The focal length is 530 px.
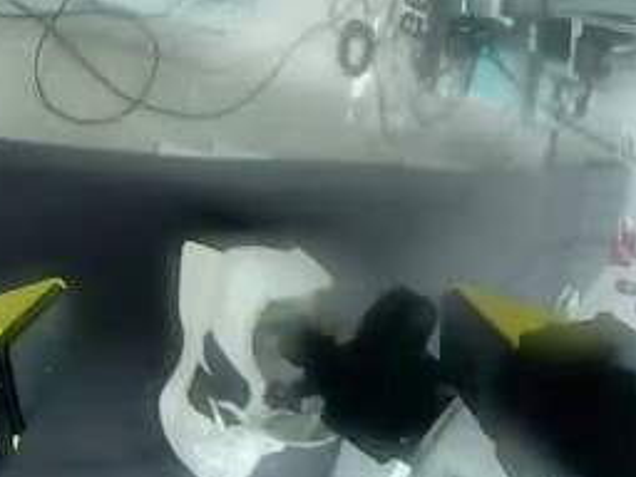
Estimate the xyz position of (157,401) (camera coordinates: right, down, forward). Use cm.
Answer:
(-14.3, 15.9, 46.3)

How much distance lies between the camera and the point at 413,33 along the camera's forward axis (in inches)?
77.56

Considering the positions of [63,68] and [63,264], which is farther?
[63,68]

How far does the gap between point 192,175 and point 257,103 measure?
108.9 centimetres

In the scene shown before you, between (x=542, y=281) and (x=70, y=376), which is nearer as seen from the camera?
(x=70, y=376)

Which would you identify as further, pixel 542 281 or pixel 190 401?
pixel 542 281

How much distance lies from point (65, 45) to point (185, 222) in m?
0.786

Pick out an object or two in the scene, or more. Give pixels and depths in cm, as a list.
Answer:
- shoe (227, 403): 43.5 cm

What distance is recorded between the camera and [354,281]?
65.9 cm

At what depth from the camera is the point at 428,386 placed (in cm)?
33.8

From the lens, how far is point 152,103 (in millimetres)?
1185

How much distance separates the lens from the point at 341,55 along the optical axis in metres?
1.680

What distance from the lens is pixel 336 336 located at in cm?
37.6

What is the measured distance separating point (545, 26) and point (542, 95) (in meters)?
0.346

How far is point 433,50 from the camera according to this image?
2.049 meters

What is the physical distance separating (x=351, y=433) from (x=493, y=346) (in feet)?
0.914

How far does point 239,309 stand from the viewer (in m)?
0.397

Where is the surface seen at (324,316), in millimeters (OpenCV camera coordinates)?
(5, 59, 394)
